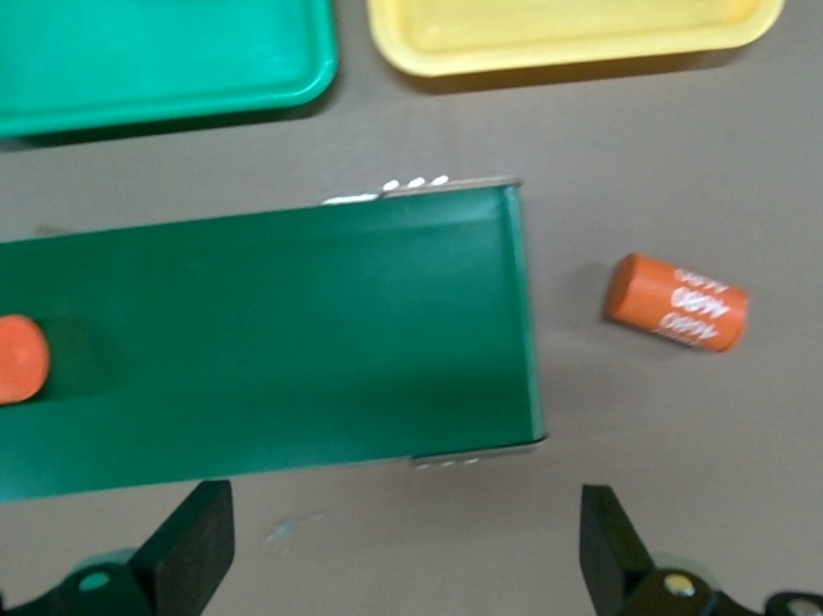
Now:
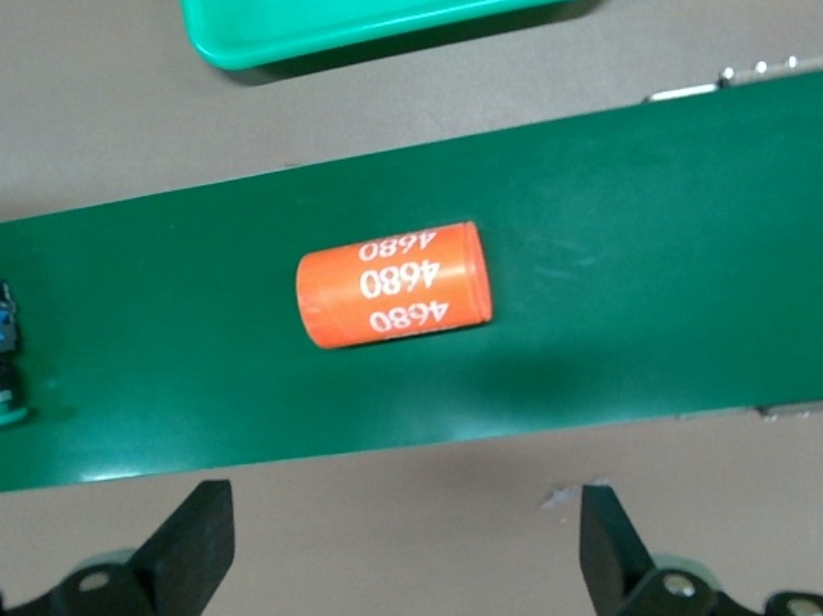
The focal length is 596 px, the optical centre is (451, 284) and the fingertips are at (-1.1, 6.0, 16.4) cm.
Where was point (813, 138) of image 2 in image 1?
[449, 242]
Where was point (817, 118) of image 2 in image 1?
[452, 227]
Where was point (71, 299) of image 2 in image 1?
out of view
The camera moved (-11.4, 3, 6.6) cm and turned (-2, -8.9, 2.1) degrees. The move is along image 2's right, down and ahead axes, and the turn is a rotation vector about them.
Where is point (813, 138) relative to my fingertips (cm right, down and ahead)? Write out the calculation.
In image 1: (449, 242)
Lens distortion: small
With the camera's turn undone = (449, 242) rotated by (2, 8.9, -2.1) degrees = (540, 219)
Shift in x = 540 - 813 = -273 px
Pixels from centre = 540 - 451 = 89 px
Depth = (focal length · move right - pixels from centre · move ahead) / shift = (596 · (-11.4) - 89 · 6.6) / (-273) = (-6794.4 - 587.4) / (-273) = -7381.8 / (-273) = 27.0 cm
Right of the camera ≈ 16.6 cm
Down from the camera ≈ -6.7 cm
From the fingertips = (right, down, depth) - fingertips = (16.6, -6.7, 27.0) - (-1.1, 6.0, 16.4) = (17.7, -12.7, 10.6) cm
Between the fingers? no
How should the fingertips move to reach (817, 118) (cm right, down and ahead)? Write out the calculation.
In image 1: (452, 227)
Lens distortion: small
With the camera's turn undone = (452, 227) rotated by (2, 8.9, -2.1) degrees = (543, 203)
Shift in x = 543 - 817 = -274 px
Pixels from centre = 543 - 451 = 92 px
Depth = (focal length · move right - pixels from centre · move ahead) / shift = (596 · (-11.4) - 92 · 6.6) / (-274) = (-6794.4 - 607.2) / (-274) = -7401.6 / (-274) = 27.0 cm
Right of the camera ≈ 16.8 cm
Down from the camera ≈ -7.6 cm
From the fingertips = (right, down, depth) - fingertips = (16.8, -7.6, 27.0) - (-1.1, 6.0, 16.4) = (17.9, -13.6, 10.6) cm
Between the fingers? no
